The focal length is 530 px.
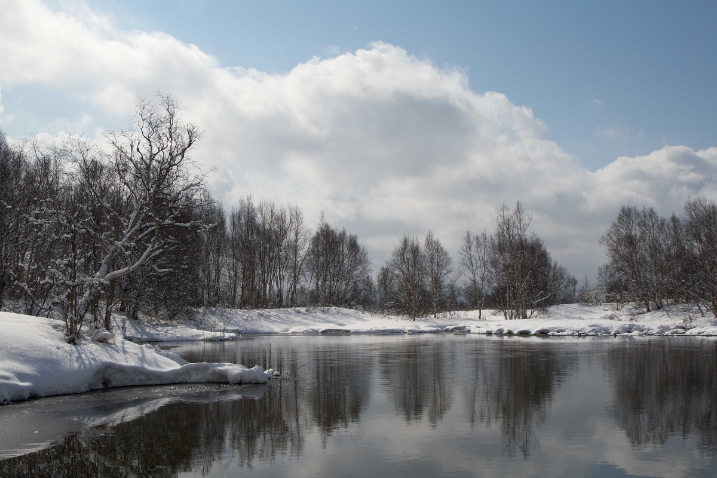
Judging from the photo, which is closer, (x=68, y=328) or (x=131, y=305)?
(x=68, y=328)

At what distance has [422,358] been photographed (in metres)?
24.4

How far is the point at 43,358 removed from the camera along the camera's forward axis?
1343cm

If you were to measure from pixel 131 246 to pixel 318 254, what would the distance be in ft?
156

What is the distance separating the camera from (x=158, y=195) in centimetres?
2348

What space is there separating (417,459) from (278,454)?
2.26 meters

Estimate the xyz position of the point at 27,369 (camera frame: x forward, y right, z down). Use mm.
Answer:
(12883, -8021, 3166)

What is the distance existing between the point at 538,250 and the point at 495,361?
50283 mm

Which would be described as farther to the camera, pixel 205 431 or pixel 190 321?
pixel 190 321

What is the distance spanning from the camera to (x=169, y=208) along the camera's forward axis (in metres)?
23.5

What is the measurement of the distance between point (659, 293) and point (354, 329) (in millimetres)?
30643

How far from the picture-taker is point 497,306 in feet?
238

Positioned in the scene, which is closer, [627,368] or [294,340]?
[627,368]

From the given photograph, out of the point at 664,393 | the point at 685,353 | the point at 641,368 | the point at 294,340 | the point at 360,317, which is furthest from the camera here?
the point at 360,317

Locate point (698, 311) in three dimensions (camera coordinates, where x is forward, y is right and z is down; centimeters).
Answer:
(4906, 3137, 671)

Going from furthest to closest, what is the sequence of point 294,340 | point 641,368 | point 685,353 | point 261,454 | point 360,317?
point 360,317 → point 294,340 → point 685,353 → point 641,368 → point 261,454

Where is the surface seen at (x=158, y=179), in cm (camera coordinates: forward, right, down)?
(2303, -869, -258)

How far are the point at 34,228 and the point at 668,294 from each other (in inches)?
2227

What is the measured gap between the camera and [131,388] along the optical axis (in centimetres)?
1534

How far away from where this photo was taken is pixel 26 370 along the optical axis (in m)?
12.8

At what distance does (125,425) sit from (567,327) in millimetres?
39428

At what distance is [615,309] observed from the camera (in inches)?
2375

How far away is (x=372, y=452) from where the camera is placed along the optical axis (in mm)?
8695
